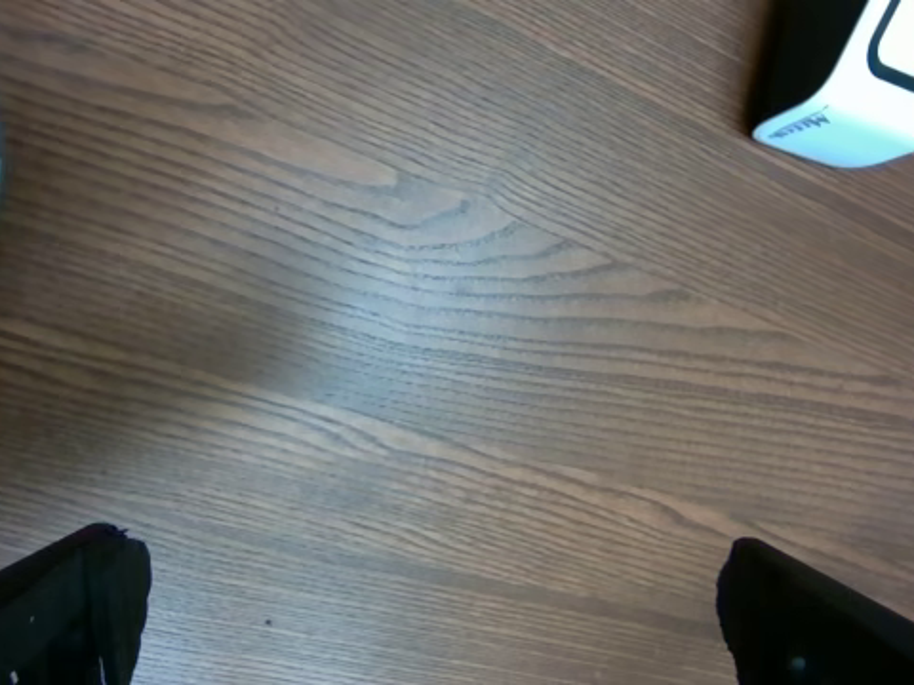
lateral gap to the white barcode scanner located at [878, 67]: right: 0.221 metres
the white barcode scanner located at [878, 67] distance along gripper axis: 0.259 metres
